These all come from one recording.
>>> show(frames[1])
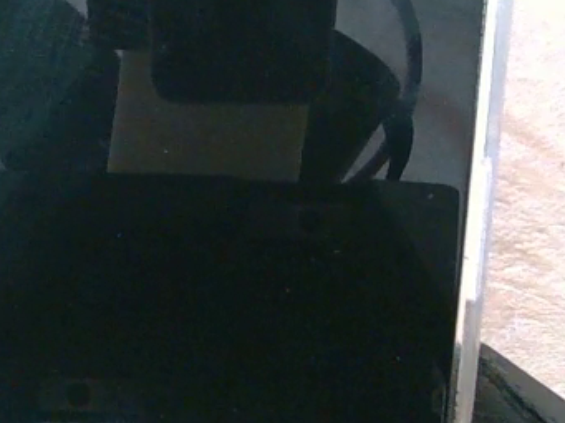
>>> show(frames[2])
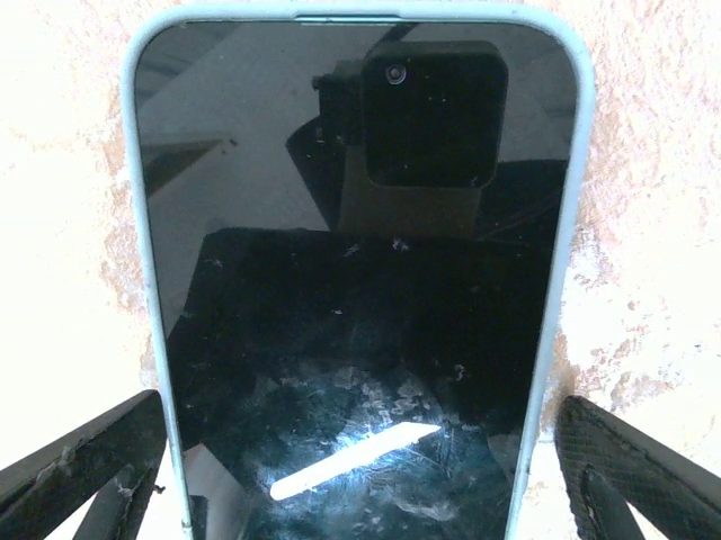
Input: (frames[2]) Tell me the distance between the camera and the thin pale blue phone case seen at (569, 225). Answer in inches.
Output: 3.0
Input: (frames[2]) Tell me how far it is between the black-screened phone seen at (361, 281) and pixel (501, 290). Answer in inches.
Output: 1.0
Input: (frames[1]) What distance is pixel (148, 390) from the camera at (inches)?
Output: 3.2
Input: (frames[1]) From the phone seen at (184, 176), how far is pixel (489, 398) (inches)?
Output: 1.8
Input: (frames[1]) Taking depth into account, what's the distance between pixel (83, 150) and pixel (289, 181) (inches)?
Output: 1.0
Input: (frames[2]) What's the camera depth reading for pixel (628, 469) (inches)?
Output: 2.7
